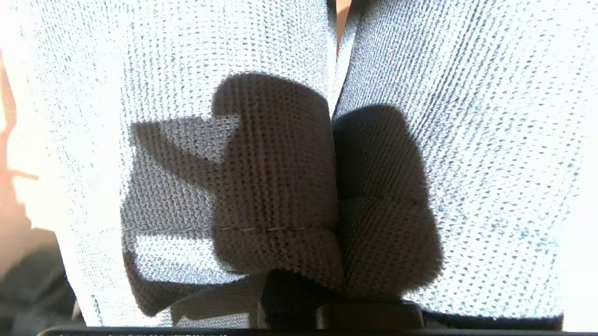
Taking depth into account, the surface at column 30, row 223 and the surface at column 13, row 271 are 0.09 metres apart.
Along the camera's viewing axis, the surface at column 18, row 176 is 0.47 metres out.
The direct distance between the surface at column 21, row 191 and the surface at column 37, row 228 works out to 0.06 metres.
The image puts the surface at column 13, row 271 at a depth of 0.49 metres.
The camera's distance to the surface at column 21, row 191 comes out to 0.47 metres.
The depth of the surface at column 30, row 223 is 0.48 metres.
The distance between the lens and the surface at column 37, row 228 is 0.48 metres.
